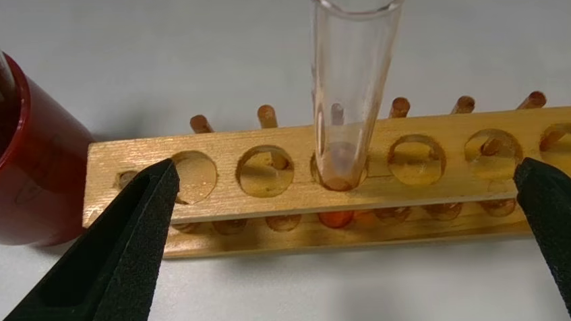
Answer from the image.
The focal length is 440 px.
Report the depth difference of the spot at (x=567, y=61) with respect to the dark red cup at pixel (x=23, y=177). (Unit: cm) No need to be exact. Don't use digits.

eight centimetres

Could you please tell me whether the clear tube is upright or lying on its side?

Upright

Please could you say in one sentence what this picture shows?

The picture shows a robot or hand-held gripper's dark fingers on either side of a wooden rack holding a clear tube, with a red container nearby.

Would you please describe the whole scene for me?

A wooden rack with a row of round holes and short pegs along its back sits on a pale surface, with a clear tube standing in one of the holes. A dark red container is at the left edge. Two dark gripper fingers reach in from the left and right sides.

